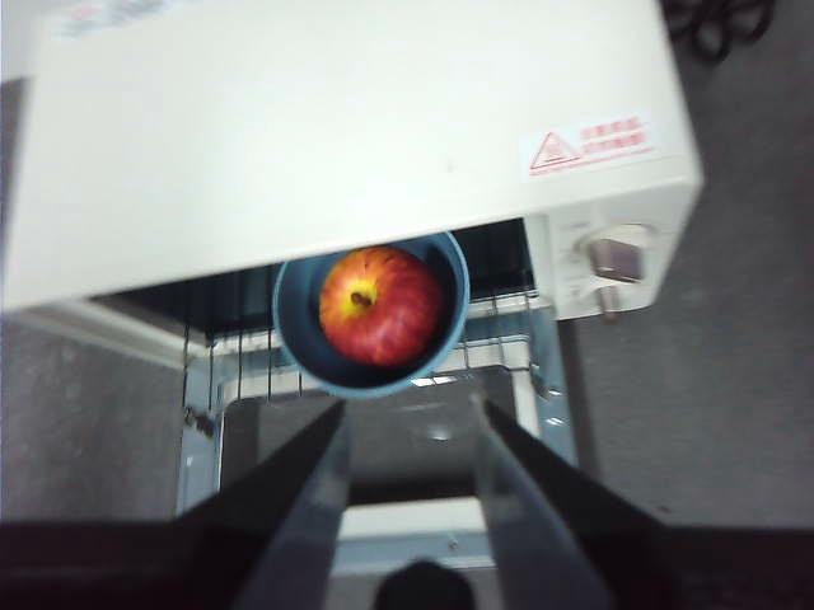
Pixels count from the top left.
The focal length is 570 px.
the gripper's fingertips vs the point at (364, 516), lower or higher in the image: Higher
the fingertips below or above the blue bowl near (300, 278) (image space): Below
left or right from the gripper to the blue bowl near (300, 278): Left
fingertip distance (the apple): 8 inches
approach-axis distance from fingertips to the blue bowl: 8 inches
